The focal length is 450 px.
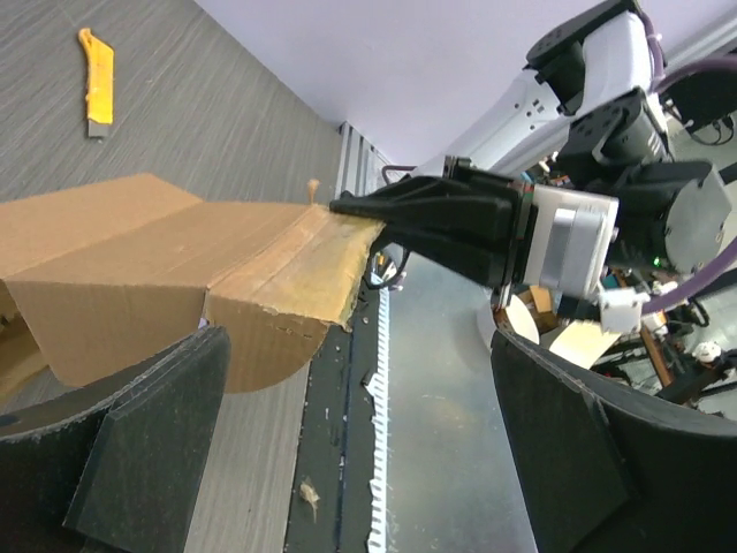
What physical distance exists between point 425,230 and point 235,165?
1.202ft

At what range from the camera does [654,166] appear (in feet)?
0.987

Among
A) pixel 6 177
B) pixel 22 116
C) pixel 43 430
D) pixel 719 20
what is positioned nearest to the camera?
pixel 43 430

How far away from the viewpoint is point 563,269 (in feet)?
0.725

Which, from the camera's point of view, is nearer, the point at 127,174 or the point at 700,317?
the point at 127,174

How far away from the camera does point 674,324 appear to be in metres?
3.349

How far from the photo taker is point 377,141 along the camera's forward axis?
914 millimetres

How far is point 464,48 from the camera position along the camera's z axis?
768 mm

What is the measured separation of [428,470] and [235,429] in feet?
0.927

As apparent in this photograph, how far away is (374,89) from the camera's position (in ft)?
2.706

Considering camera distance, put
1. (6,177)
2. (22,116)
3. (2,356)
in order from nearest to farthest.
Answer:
1. (2,356)
2. (6,177)
3. (22,116)

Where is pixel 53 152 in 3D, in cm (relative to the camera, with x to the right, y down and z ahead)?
(-27.9, -11.1, 39.5)

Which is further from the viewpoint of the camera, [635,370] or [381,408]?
[635,370]

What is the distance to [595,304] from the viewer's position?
22.8cm

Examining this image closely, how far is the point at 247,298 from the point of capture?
0.551 ft

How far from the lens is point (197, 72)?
602 mm

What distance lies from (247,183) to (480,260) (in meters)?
0.390

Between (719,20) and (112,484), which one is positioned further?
(719,20)

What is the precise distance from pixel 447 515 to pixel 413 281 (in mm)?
365

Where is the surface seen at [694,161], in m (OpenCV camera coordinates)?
(0.203, -0.073, 0.279)

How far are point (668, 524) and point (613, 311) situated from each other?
0.182 metres

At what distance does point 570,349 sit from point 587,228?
246.8 centimetres

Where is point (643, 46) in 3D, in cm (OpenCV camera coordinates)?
(26.3, -22.3, 43.0)
